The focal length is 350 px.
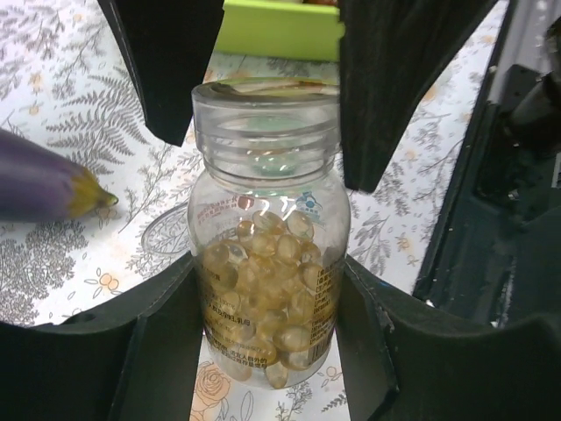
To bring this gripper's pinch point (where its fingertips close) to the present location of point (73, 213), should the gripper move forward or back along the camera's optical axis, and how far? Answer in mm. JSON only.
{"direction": "forward", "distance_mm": 118}

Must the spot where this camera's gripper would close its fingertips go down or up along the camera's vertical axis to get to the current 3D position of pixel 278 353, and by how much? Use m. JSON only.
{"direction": "down", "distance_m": 0.026}

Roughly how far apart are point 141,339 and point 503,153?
396 millimetres

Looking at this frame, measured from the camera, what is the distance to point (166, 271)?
111 mm

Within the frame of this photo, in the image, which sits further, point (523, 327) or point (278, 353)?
point (278, 353)

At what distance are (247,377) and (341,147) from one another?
0.083m

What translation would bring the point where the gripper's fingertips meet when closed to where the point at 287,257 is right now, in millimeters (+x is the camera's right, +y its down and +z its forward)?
(5, -6, -58)

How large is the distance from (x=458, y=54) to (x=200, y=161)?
340 millimetres

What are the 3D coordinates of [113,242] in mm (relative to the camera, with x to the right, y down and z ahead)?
(-136, 24, 290)

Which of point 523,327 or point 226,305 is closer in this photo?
point 523,327

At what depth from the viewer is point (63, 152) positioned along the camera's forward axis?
321 mm

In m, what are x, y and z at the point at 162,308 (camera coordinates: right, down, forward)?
(-0.028, 0.024, 0.086)

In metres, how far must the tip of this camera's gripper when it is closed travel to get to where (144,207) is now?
0.194

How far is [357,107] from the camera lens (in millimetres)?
76

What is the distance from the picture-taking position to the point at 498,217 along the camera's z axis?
327 mm

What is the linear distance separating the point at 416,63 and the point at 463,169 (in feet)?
0.998

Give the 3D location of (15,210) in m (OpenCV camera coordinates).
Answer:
(-0.193, -0.002, 0.254)

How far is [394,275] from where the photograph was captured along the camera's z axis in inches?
11.66

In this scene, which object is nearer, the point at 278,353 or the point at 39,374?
the point at 39,374

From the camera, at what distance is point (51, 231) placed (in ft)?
0.951

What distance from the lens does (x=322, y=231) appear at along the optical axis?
0.093m

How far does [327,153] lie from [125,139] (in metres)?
0.299

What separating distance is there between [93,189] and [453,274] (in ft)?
1.028

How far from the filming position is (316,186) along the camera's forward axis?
0.088 meters

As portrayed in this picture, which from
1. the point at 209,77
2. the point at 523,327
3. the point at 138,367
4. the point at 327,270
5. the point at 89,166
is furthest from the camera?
the point at 209,77

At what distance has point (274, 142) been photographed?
0.245ft

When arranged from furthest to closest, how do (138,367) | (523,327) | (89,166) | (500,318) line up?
(89,166) → (500,318) → (138,367) → (523,327)
